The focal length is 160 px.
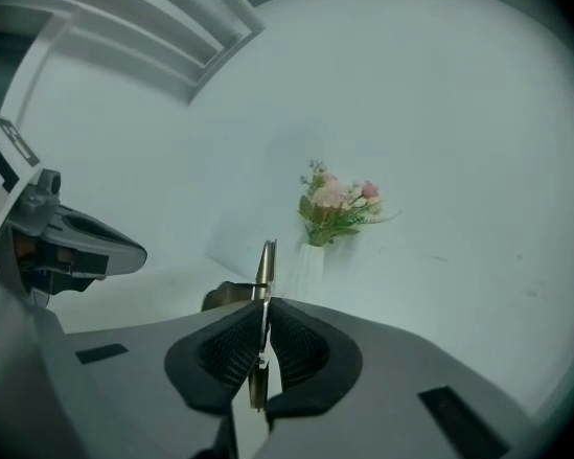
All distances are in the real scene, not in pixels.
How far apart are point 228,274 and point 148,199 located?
75.8 cm

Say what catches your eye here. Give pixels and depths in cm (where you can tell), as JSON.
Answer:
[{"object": "metal clip", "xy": [263, 270]}, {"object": "vase", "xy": [308, 261], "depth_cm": 31.6}]

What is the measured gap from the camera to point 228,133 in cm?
57.8

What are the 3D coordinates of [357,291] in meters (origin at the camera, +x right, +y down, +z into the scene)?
(0.183, 0.160, 0.386)

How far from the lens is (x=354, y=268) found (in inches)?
15.32

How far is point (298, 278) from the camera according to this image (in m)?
0.321

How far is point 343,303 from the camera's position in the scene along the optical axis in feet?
1.313

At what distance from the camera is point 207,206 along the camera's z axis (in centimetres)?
63.6

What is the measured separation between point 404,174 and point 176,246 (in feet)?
3.421

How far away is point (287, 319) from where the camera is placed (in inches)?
3.51

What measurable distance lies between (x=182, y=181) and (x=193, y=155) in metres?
0.163

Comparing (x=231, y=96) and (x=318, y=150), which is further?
(x=231, y=96)

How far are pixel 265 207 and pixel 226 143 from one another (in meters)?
0.353

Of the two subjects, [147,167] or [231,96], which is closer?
[231,96]

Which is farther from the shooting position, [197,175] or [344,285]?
[197,175]

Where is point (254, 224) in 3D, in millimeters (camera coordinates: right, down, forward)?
(-109, -17, 524)

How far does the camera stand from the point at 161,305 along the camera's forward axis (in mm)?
289

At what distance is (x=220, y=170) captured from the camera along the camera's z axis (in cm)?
59.8
